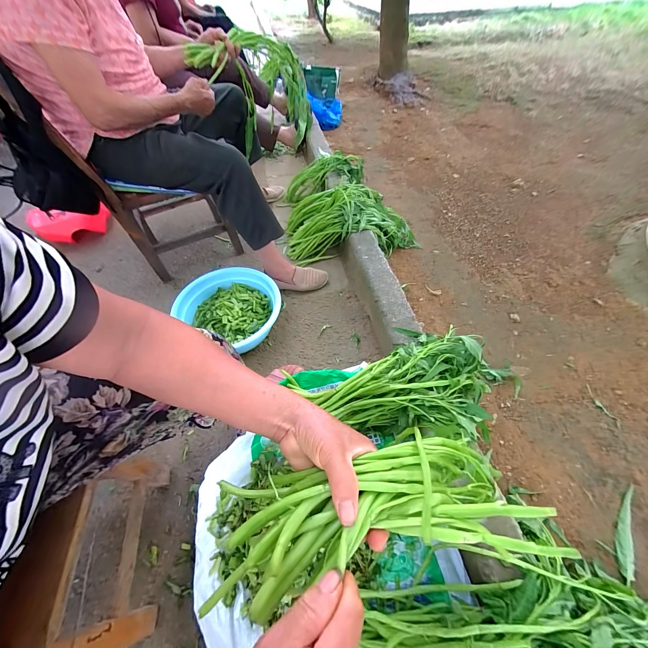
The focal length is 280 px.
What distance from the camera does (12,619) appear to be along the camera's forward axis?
307 mm

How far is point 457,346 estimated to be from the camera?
590 millimetres

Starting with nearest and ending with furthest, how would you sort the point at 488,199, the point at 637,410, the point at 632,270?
the point at 637,410 < the point at 632,270 < the point at 488,199

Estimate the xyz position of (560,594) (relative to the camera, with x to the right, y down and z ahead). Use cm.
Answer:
(34.1, 39.0, 39.6)

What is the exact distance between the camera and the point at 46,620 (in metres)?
0.312

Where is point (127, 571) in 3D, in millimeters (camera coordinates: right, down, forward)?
(-337, 425, 473)

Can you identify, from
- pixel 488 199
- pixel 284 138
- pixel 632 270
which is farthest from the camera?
pixel 284 138

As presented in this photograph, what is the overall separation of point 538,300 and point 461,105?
1826 mm

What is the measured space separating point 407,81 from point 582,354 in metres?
2.261

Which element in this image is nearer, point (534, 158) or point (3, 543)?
point (3, 543)

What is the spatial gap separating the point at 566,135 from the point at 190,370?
96.85 inches

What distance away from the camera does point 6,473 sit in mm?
203

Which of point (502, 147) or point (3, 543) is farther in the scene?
point (502, 147)

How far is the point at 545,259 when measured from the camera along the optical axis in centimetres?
103.0

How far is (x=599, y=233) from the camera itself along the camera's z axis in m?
1.095

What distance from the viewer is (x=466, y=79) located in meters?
2.073

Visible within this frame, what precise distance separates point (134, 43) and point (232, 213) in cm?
41.5

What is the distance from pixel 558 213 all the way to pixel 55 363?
65.49 inches

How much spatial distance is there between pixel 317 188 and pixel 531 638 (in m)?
1.418

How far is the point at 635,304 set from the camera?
874 mm

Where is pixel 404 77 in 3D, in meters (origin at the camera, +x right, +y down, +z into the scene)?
(0.607, -1.857, 2.073)

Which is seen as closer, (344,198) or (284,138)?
(344,198)

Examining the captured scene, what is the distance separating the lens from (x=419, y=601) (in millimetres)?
500
